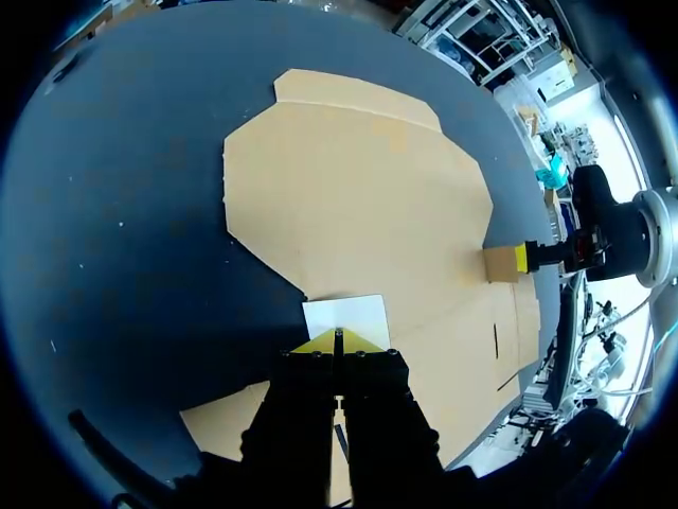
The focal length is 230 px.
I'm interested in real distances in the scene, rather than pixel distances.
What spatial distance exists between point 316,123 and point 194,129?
0.280 feet

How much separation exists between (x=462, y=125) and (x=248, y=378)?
35.9 centimetres

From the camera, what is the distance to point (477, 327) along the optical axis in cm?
17.5

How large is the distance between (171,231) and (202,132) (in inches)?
2.63

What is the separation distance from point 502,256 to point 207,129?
0.871 ft

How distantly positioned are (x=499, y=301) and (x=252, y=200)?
0.836 feet

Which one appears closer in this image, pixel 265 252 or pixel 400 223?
pixel 265 252

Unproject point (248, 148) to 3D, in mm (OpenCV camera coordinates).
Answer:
(-56, -61, 118)

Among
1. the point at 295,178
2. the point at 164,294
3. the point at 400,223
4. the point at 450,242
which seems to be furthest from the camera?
the point at 450,242

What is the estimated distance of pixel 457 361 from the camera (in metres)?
0.16

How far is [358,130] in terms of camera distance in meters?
0.16

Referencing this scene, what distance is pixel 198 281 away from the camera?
0.10 meters

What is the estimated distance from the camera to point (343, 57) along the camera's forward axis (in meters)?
0.18

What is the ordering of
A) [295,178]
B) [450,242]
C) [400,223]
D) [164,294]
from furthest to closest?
[450,242] → [400,223] → [295,178] → [164,294]

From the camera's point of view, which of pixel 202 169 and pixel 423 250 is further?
pixel 423 250

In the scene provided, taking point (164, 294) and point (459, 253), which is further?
point (459, 253)

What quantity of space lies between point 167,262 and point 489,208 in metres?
0.30

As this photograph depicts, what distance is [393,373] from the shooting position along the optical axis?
0.221 feet

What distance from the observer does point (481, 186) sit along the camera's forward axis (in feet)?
0.73

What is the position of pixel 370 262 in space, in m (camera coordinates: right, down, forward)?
(0.018, 0.008, 0.138)

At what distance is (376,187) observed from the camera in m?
0.15

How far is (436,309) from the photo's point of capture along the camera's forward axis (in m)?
0.15

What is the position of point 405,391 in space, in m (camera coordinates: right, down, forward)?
(0.022, 0.049, 0.064)
